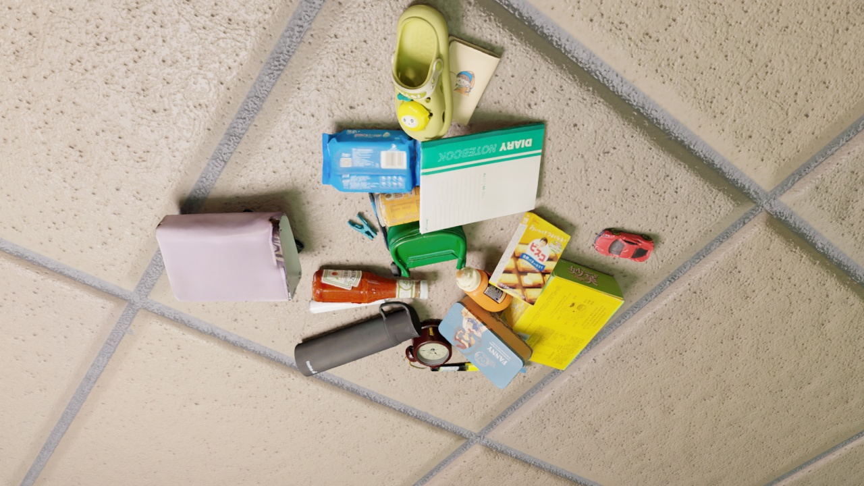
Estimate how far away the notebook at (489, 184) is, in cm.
95.3
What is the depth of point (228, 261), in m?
0.95
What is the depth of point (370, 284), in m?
1.07
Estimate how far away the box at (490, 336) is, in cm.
114.0
